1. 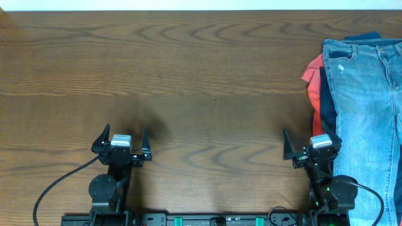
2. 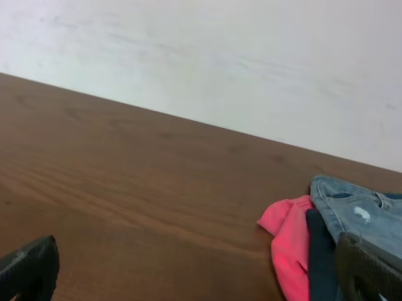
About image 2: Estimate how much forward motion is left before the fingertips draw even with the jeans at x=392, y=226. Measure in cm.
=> The jeans at x=392, y=226: 20.1 cm.
